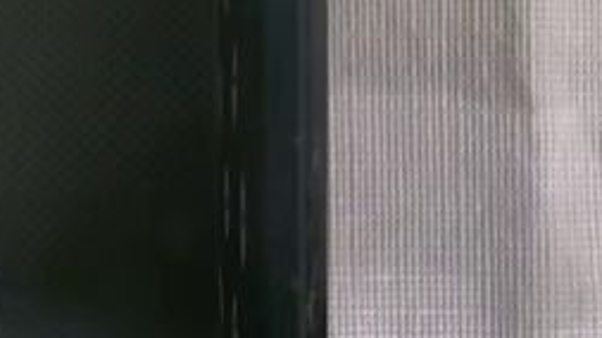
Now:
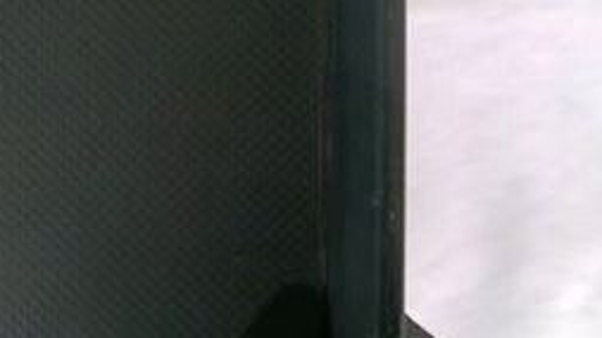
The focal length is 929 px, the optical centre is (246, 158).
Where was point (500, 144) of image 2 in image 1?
out of view
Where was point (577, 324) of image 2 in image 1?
out of view
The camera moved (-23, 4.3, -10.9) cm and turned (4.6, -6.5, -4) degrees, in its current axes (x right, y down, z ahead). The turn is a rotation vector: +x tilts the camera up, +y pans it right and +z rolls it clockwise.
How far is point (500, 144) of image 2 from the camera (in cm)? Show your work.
Match in image 1: out of view, so can't triangulate
Estimated depth ≈ 24.2 cm
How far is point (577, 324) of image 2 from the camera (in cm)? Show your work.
Match in image 1: out of view, so can't triangulate
Estimated depth ≈ 23.7 cm
